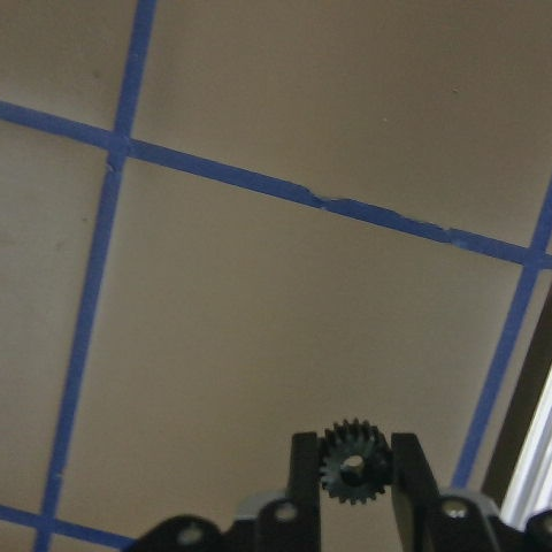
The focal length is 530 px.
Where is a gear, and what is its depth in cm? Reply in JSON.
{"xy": [354, 451], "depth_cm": 14.3}
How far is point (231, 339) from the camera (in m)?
0.318
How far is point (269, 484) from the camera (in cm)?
33.5
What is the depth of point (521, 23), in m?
0.286
